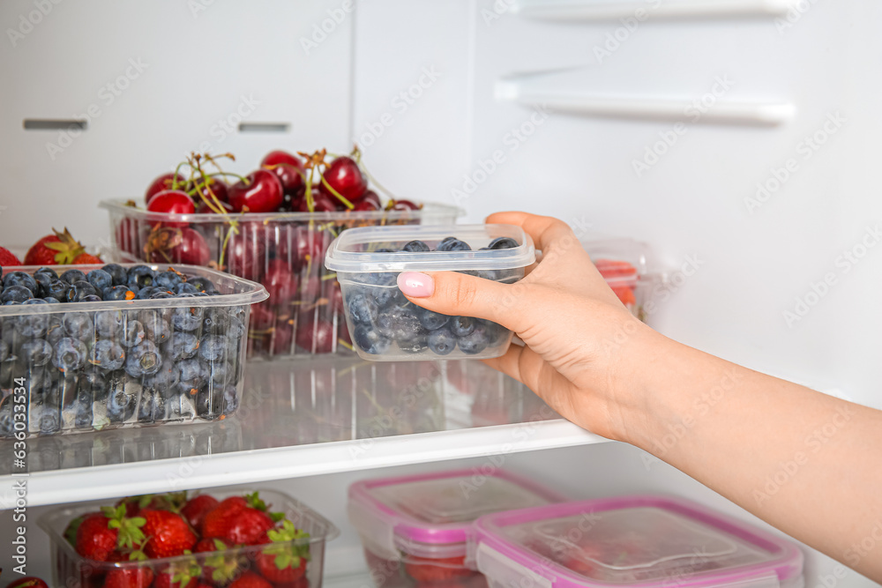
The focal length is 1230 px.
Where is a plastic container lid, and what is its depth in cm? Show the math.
Pixel: (437, 509)
Edges: (352, 523), (565, 498)
Apparent size = √((565 - 352)² + (523 - 498)²) = 214 px
Physical size ≈ 13.7 cm
Depth = focal length × physical size / apparent size = 1230 × 13.7 / 214 = 78.7 cm
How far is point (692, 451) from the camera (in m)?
0.582
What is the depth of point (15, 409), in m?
0.543
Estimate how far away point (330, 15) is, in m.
0.839
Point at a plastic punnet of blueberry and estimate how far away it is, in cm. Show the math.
Pixel: (412, 321)
Edges: (347, 310), (523, 275)
Apparent size = √((523 - 347)² + (310 - 275)²) = 179 px
Physical size ≈ 8.7 cm
Depth = focal length × physical size / apparent size = 1230 × 8.7 / 179 = 59.8 cm
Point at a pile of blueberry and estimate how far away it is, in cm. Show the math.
Pixel: (418, 322)
Edges: (349, 318), (519, 274)
Apparent size = √((519 - 349)² + (318 - 274)²) = 176 px
Physical size ≈ 8.4 cm
Depth = focal length × physical size / apparent size = 1230 × 8.4 / 176 = 58.7 cm
